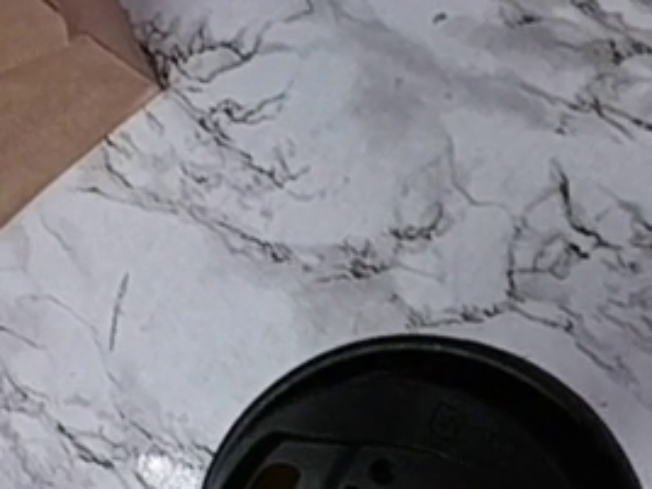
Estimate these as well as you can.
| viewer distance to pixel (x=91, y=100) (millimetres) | 312 |
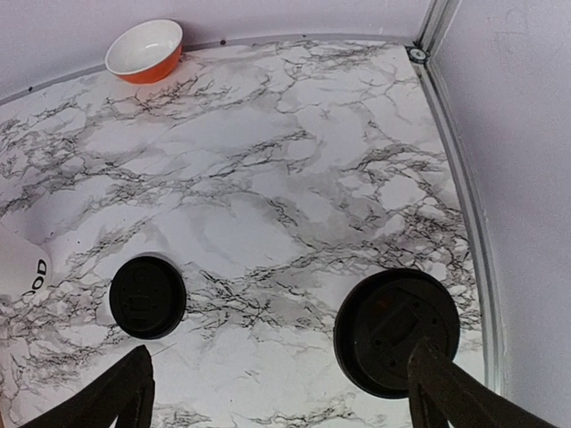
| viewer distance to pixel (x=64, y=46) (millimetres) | 389 |
